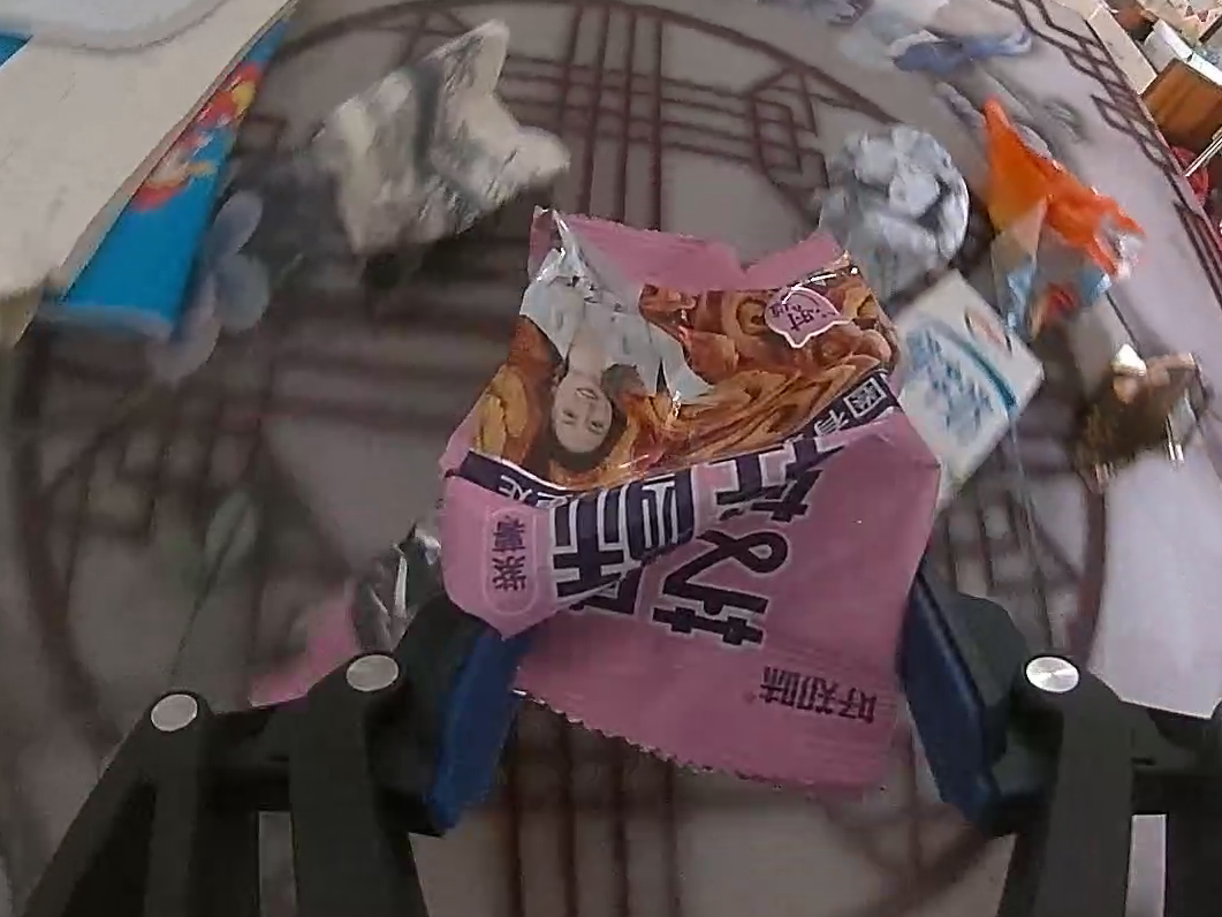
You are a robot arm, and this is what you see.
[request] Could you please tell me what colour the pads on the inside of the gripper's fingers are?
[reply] Dark blue
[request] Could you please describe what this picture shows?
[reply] A black gripper with two fingers is at a pink snack wrapper printed with a woman's picture and Chinese text, above a grey surface with a dark lattice pattern where other crumpled wrappers and a small white-and-blue carton are scattered.
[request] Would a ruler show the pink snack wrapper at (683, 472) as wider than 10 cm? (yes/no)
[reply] No
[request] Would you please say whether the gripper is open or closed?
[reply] The gripper is open, with its two fingers spread well apart.
